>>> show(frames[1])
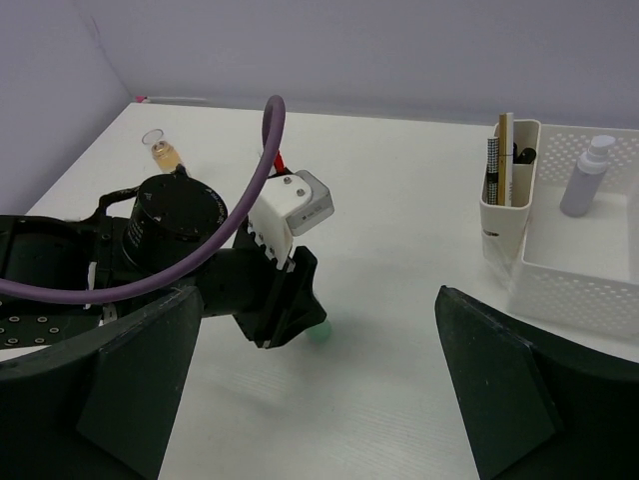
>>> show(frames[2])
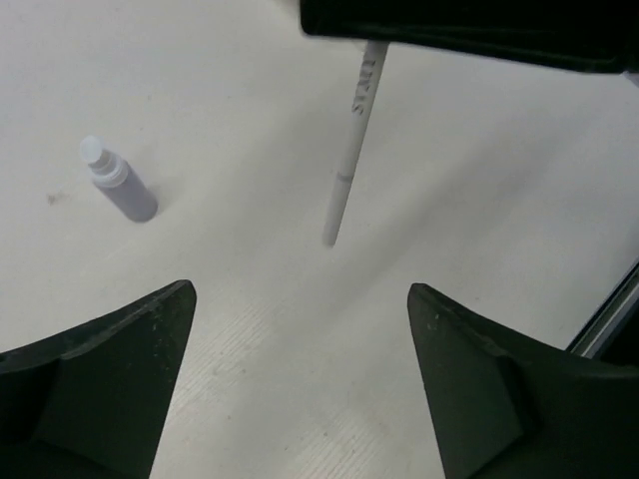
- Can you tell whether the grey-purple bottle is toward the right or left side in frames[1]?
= right
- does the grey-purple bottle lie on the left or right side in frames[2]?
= left
